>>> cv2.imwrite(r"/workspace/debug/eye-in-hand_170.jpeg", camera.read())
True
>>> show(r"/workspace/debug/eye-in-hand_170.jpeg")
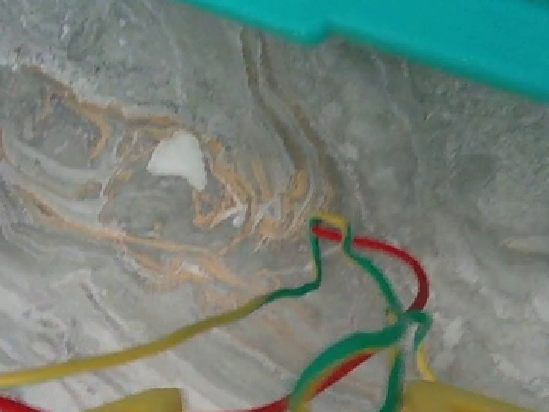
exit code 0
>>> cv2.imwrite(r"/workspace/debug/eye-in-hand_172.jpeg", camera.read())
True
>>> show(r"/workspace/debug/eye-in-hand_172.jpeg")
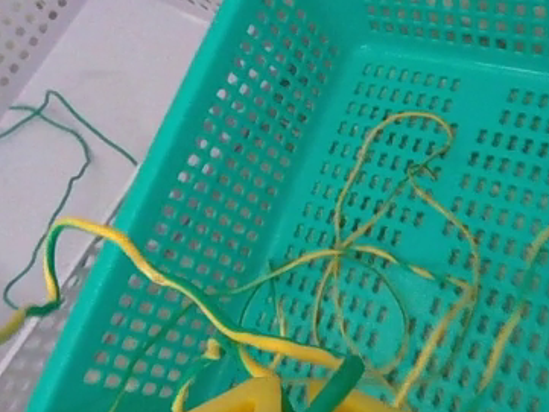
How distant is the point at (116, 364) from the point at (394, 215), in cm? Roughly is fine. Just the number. 18
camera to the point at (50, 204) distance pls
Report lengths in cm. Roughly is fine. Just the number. 48
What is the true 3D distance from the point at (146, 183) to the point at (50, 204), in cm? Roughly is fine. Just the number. 20
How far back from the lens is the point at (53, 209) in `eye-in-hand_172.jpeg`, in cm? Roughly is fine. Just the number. 48
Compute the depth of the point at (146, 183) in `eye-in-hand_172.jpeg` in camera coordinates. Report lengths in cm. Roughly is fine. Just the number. 32
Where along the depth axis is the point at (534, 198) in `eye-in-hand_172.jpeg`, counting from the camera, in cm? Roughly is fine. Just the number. 33
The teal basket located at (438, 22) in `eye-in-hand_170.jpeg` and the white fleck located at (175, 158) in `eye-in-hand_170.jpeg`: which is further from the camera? white fleck
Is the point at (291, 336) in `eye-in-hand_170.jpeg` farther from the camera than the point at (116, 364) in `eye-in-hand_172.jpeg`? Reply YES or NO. NO
